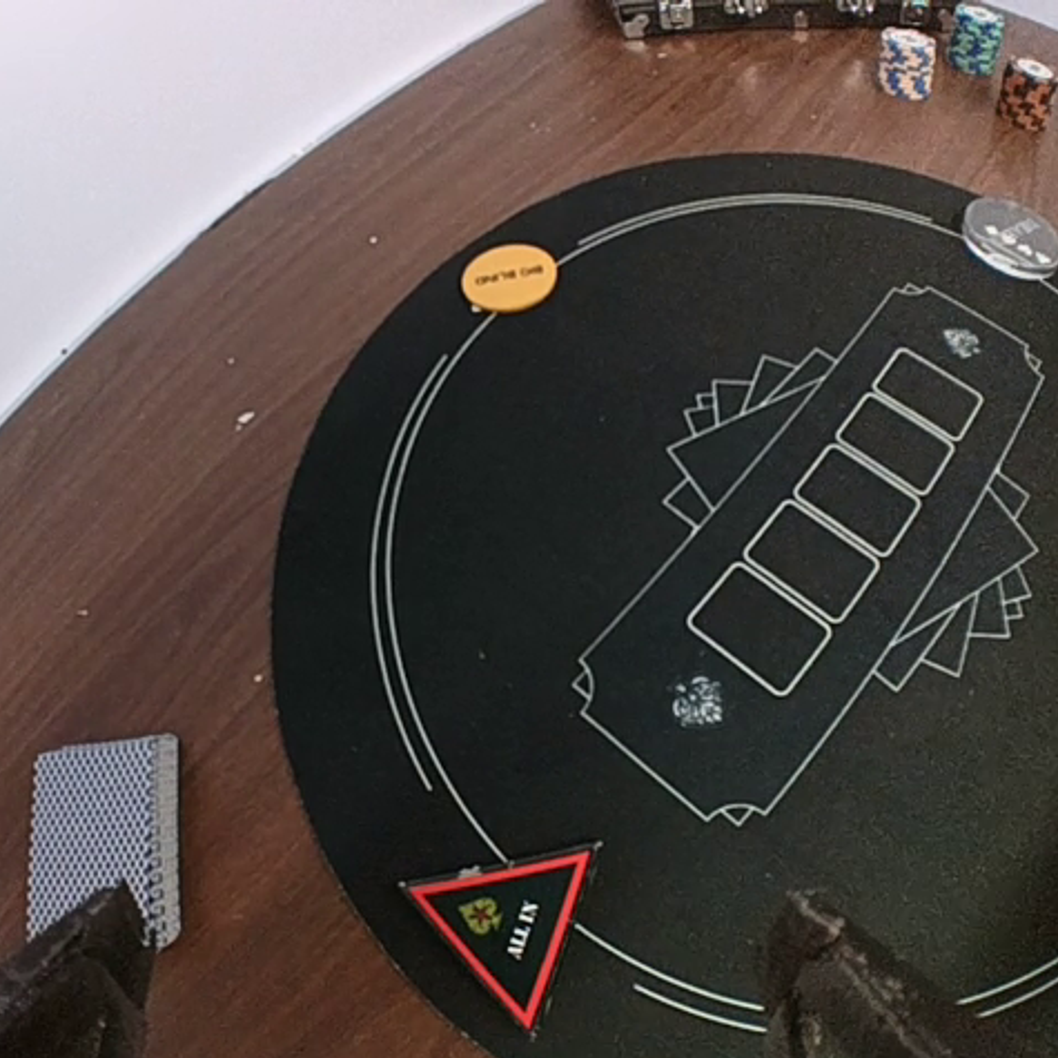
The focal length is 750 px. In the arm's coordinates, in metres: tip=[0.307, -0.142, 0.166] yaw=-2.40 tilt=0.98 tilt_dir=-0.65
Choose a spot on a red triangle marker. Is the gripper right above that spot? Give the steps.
Red triangle marker: at (502, 918)
Going straight down, the gripper lands at: (568, 948)
Offset right in the picture ≈ -0.020 m
Offset up in the picture ≈ 0.010 m
Picture right, in the arm's axes = (cos(yaw), sin(yaw)) = (cos(-2.40), sin(-2.40)) = (-0.737, -0.675)
Picture up, in the arm's axes = (-sin(yaw), cos(yaw)) = (0.675, -0.737)
Move = offset right · picture right + offset up · picture up = -0.020 · (-0.737, -0.675) + 0.010 · (0.675, -0.737) = (0.021, 0.006) m
New position = tip + move = (0.307, -0.142) + (0.021, 0.006) = (0.328, -0.136) m
Distance to move = √(0.021² + 0.006²) = 0.022 m
Lined up (within 0.02 m)? 0.022 ≥ 0.02, so no
